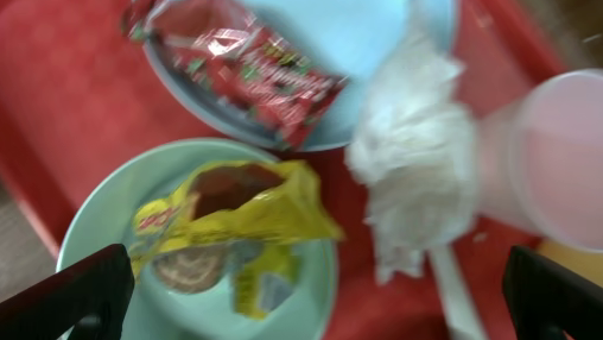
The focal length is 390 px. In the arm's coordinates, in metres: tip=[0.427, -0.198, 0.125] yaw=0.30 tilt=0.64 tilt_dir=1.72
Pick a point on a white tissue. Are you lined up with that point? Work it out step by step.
White tissue: at (411, 150)
Spot straight below the gripper: (302, 239)
Offset right in the image ≈ 0.050 m
Offset up in the image ≈ 0.038 m
Image right, in the arm's axes = (cos(yaw), sin(yaw)) = (cos(0.30), sin(0.30)) = (0.955, 0.296)
Image up, in the arm's axes = (-sin(yaw), cos(yaw)) = (-0.296, 0.955)
Move = offset right * image right + offset up * image up = 0.050 * (0.955, 0.296) + 0.038 * (-0.296, 0.955) = (0.037, 0.051) m
New position = tip + move = (0.427, -0.198) + (0.037, 0.051) = (0.464, -0.147) m
Length of the move = sqrt(0.037^2 + 0.051^2) = 0.063 m
Lined up (within 0.02 m)? 0.063 >= 0.02, so no
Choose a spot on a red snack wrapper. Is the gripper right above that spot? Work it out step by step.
Red snack wrapper: at (229, 51)
Spot straight below the gripper: (302, 239)
Offset right in the image ≈ -0.037 m
Offset up in the image ≈ 0.087 m
Image right, in the arm's axes = (cos(yaw), sin(yaw)) = (cos(0.30), sin(0.30)) = (0.955, 0.296)
Image up, in the arm's axes = (-sin(yaw), cos(yaw)) = (-0.296, 0.955)
Move = offset right * image right + offset up * image up = -0.037 * (0.955, 0.296) + 0.087 * (-0.296, 0.955) = (-0.061, 0.072) m
New position = tip + move = (0.427, -0.198) + (-0.061, 0.072) = (0.366, -0.126) m
Length of the move = sqrt((-0.061)^2 + 0.072^2) = 0.094 m
Lined up (within 0.02 m)? 0.094 >= 0.02, so no
